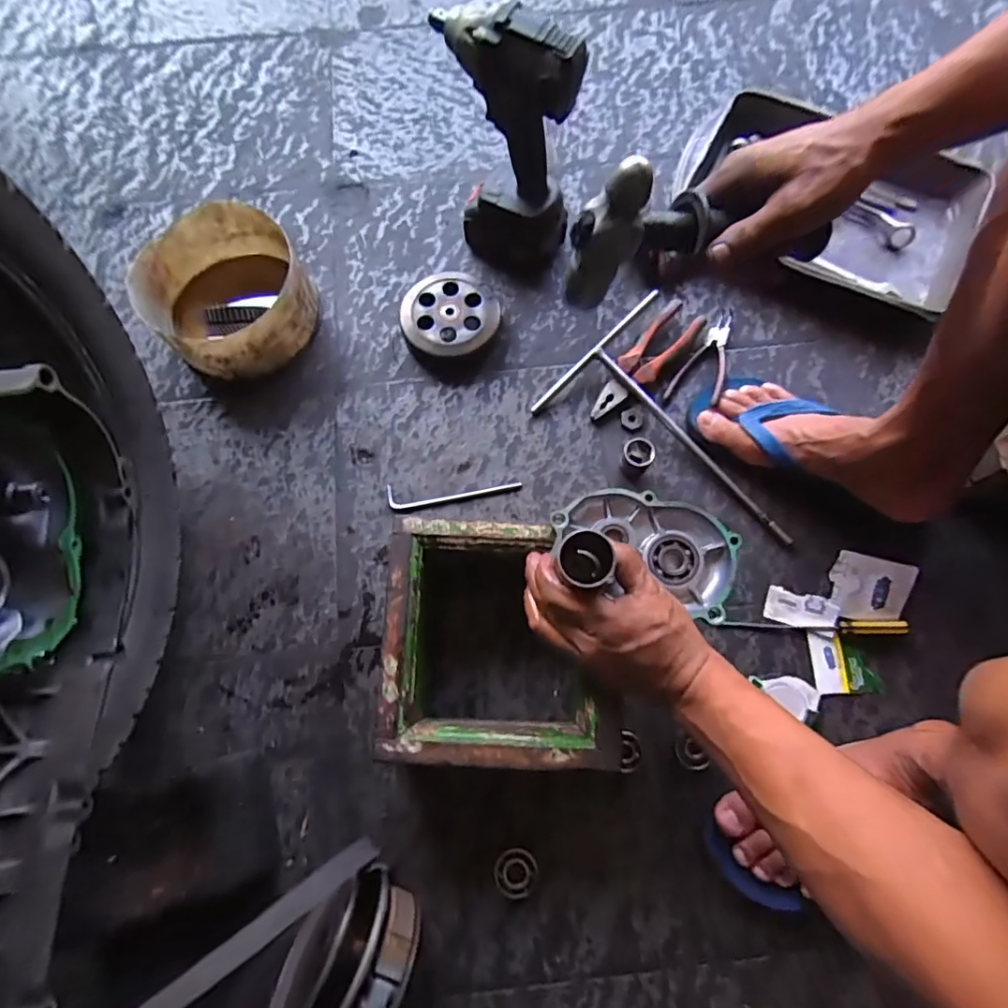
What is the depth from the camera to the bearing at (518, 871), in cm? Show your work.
Edges: (515, 847), (515, 901)
Real size across the view: about 4.8 cm
Apparent size = 901 - 847 = 54 px
Focal length: about 540 px
Depth = focal length * real size / apparent size = 540 * 4.8 / 54 = 48.0 cm
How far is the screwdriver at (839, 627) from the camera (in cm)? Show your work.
Edges: (709, 623), (909, 629)
Real size across the view: about 20.1 cm
Apparent size = sqrt((909 - 709)^2 + (629 - 623)^2) = 200 px
Depth = focal length * real size / apparent size = 540 * 20.1 / 200 = 54.3 cm
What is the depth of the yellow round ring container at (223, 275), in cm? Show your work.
Edges: (171, 224), (287, 363)
Real size across the view: about 21.0 cm
Apparent size = sqrt((287 - 171)^2 + (363 - 224)^2) = 181 px
Depth = focal length * real size / apparent size = 540 * 21.0 / 181 = 62.7 cm
